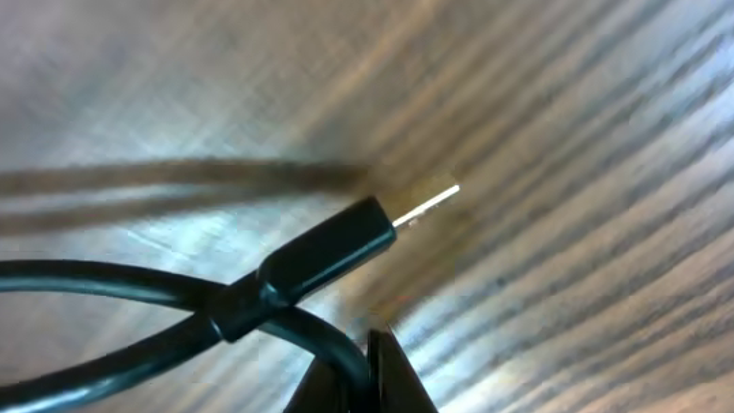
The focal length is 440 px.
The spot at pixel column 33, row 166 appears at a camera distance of 3.8 inches.
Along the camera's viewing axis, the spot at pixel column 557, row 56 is 3.1 inches out.
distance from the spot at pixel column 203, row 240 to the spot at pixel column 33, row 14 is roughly 2.2 inches
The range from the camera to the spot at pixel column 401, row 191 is 3.5 inches.
